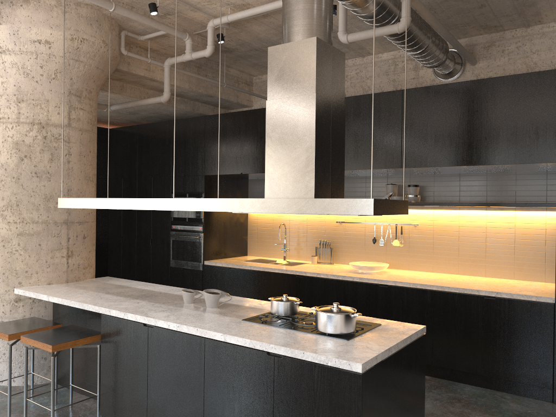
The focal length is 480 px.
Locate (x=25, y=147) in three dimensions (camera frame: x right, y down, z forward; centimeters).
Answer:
(-240, -58, 458)

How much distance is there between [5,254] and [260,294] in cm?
298

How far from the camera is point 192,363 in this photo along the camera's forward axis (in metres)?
3.12

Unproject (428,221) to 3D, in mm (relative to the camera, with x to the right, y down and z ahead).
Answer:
(1877, 166, 6021)

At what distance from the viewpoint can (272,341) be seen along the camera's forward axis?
2812 millimetres

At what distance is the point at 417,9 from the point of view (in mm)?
4133

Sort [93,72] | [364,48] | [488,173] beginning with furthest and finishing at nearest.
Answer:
[364,48] > [488,173] > [93,72]

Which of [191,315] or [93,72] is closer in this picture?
[191,315]

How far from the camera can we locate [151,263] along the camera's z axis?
295 inches

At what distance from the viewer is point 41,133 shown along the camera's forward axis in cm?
462

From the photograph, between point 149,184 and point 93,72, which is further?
point 149,184

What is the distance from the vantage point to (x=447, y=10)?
4981 mm

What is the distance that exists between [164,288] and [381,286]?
7.65ft

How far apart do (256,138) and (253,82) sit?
5.64 feet

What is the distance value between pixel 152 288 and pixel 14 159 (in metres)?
1.78

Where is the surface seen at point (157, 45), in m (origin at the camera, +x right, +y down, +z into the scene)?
(-1.45, -1.96, 5.81)

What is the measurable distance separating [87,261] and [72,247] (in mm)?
255

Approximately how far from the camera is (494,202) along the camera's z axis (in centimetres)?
521

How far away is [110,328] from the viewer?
362 centimetres

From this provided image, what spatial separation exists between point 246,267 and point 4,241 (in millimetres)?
2895

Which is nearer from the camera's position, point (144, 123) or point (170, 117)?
point (170, 117)

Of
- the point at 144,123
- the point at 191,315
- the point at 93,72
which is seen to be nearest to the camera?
the point at 191,315

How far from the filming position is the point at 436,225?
5.96 meters
